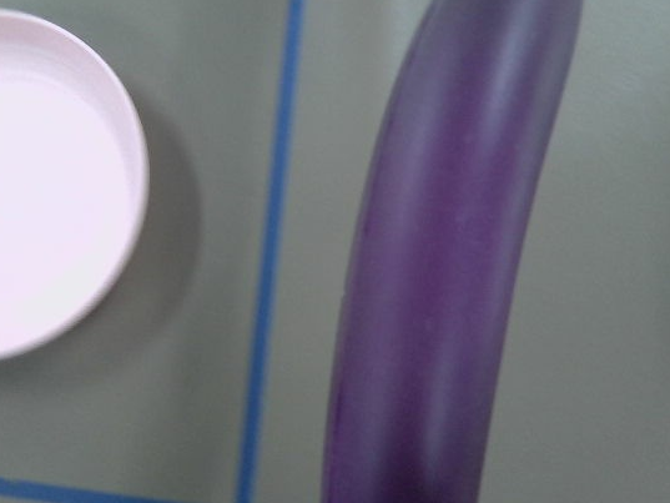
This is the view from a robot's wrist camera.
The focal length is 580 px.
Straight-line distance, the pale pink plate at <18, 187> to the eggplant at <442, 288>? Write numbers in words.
Thirty-five centimetres
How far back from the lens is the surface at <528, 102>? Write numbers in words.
Nine centimetres
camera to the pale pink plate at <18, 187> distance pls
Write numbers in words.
Thirty-five centimetres
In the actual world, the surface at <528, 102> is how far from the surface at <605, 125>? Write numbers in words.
Thirty centimetres
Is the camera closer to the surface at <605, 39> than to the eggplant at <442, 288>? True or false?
False
